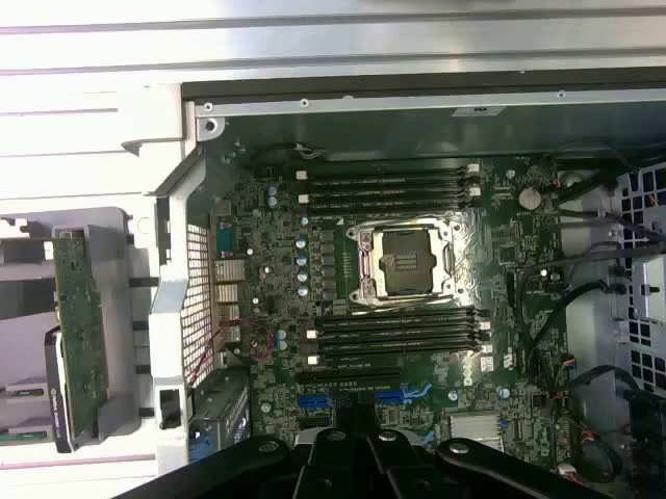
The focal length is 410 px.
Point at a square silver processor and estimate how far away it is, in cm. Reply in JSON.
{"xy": [406, 257], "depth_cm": 36.1}
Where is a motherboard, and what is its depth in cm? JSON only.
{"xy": [366, 272], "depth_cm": 35.7}
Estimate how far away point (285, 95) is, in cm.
21.4
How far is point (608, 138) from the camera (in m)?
0.317
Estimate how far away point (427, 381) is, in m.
0.363
